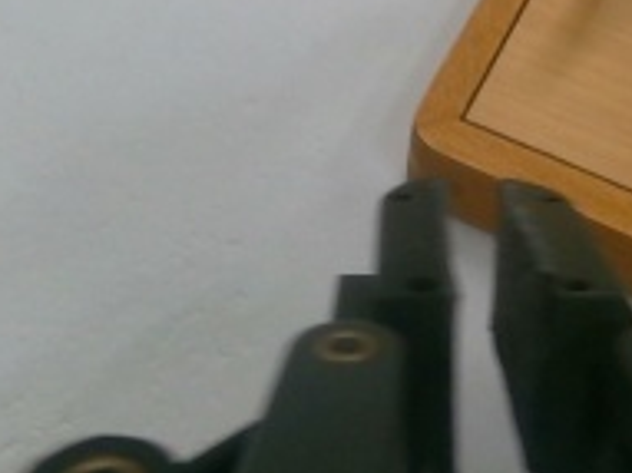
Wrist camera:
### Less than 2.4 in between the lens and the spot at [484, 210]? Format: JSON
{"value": false}

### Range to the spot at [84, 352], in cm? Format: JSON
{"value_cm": 13.4}

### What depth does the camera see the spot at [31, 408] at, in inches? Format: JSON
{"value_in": 5.1}

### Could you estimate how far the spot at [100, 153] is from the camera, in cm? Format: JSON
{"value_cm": 15.6}

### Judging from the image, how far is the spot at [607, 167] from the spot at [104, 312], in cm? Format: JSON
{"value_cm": 9.9}

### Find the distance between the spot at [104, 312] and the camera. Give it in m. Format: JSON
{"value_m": 0.138}

